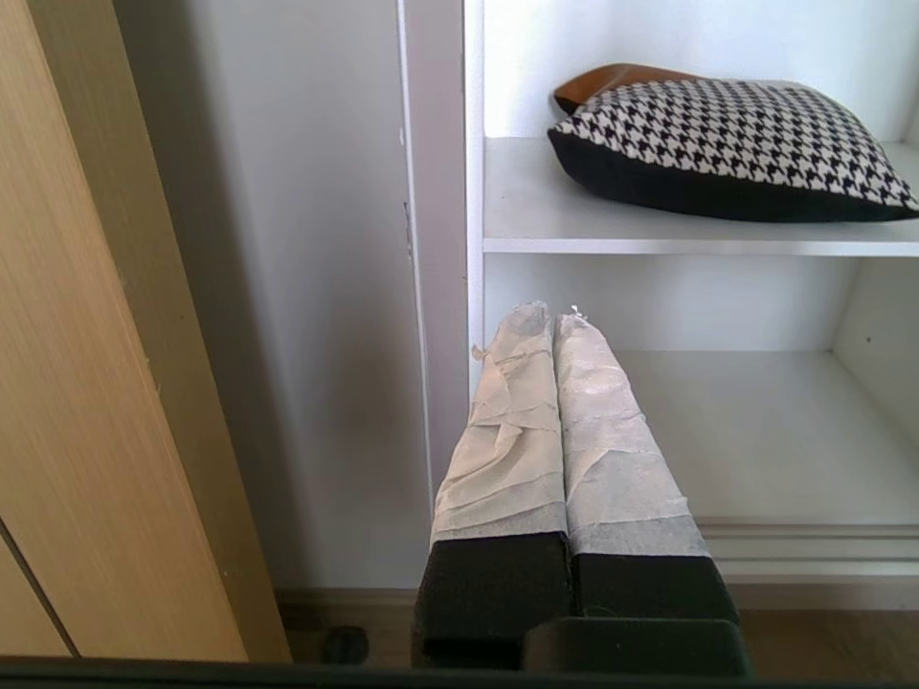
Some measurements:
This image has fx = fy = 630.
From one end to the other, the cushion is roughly 15.3 in.
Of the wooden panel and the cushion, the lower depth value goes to the wooden panel.
